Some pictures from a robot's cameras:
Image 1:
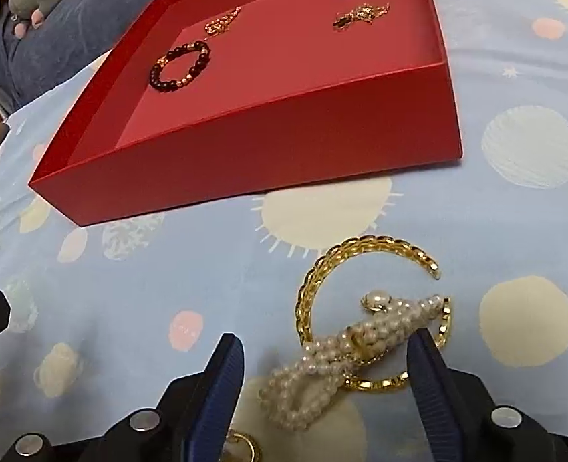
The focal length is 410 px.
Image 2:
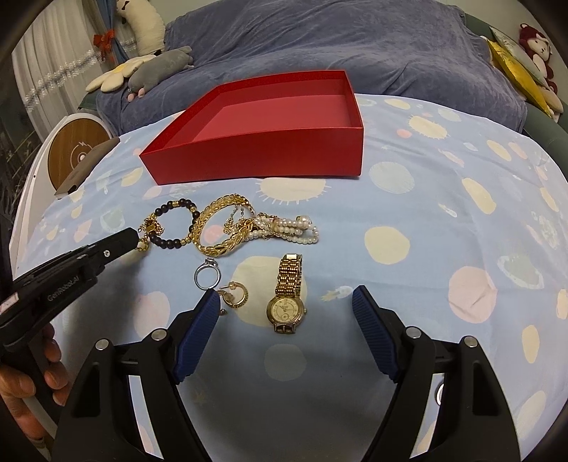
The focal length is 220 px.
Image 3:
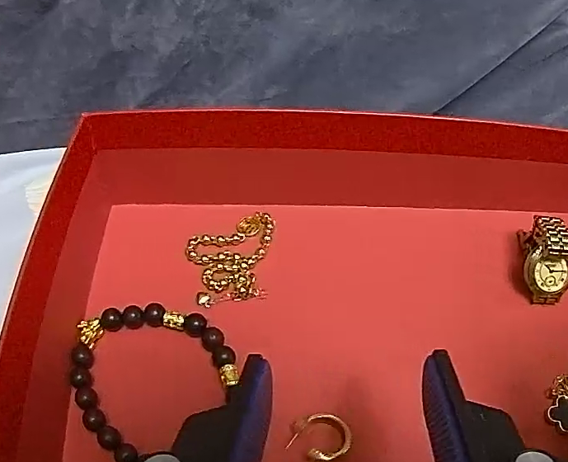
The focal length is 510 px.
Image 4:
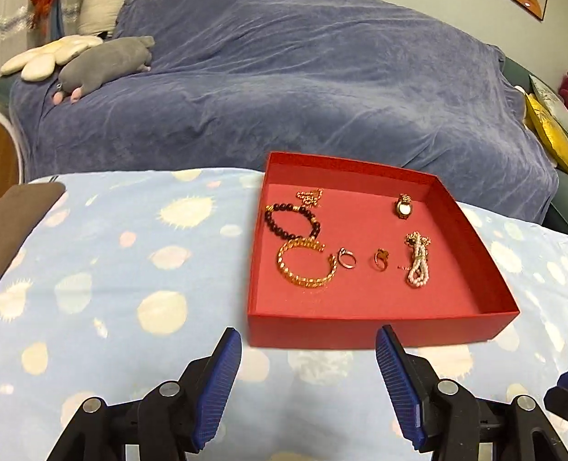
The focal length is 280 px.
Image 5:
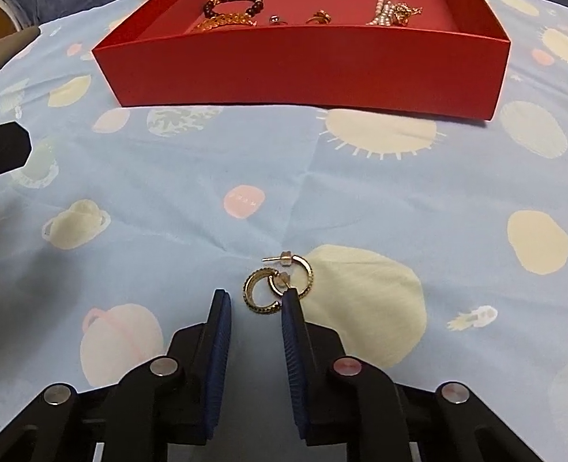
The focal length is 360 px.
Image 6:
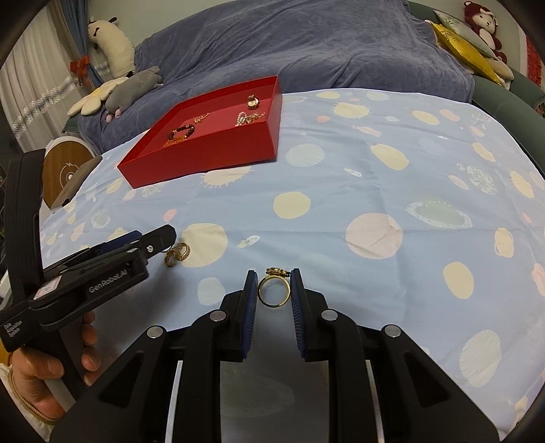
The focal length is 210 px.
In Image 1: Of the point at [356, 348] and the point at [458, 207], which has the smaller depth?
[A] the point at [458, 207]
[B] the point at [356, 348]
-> B
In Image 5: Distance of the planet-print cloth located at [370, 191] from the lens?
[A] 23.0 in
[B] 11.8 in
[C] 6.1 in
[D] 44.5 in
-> C
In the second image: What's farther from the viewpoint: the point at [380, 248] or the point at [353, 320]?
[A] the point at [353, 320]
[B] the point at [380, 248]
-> B
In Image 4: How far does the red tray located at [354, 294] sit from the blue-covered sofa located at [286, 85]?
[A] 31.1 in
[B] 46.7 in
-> A
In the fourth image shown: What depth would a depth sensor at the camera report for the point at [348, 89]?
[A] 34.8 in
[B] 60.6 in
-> A
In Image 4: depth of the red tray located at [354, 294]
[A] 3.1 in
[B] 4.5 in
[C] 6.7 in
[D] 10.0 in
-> D
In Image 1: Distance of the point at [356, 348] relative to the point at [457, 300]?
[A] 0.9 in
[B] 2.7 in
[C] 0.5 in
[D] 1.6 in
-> D
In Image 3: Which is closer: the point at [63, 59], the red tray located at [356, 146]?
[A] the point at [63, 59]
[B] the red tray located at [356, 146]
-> B
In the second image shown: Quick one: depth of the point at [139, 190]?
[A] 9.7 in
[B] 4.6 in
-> A
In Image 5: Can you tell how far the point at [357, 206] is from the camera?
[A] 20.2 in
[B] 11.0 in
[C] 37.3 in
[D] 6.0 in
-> D
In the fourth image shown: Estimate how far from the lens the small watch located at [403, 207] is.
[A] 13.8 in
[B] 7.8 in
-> A
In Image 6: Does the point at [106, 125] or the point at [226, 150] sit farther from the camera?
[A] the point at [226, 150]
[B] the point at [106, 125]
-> B
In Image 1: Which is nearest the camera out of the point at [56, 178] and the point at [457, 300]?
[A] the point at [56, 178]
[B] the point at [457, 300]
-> B
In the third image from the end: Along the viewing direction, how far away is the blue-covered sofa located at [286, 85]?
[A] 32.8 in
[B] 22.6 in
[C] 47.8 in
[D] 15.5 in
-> A
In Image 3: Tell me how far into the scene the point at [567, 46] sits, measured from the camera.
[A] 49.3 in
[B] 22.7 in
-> B
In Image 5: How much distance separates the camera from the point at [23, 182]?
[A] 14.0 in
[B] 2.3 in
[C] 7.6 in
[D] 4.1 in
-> C
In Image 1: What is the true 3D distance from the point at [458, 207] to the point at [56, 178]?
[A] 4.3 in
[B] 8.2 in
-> B
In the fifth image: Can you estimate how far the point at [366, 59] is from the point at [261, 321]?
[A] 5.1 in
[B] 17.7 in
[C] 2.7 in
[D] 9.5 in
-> A
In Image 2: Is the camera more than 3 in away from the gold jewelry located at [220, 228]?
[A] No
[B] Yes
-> B
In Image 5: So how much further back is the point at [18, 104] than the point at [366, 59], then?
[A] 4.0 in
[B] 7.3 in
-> A
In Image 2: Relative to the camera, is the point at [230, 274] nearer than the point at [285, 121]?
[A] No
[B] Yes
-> B
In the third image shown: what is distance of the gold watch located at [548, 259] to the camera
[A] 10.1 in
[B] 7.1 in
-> B
